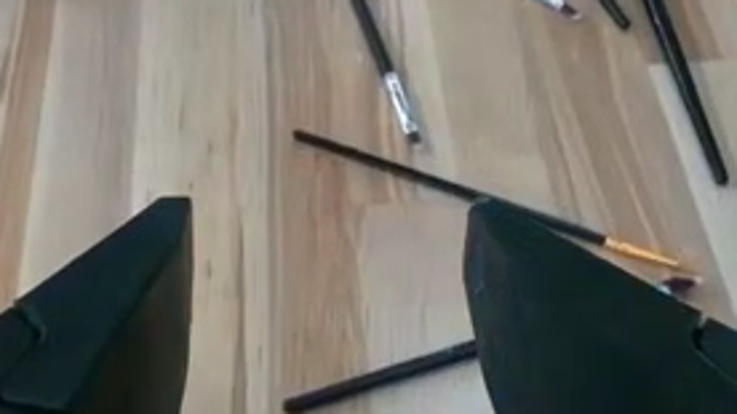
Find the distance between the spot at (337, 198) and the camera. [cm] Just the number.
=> 35.3
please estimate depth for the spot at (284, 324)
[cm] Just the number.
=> 32.7
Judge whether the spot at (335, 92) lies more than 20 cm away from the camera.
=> yes
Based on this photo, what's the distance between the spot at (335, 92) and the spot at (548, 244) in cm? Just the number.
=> 28.9
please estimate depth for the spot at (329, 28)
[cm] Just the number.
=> 39.4
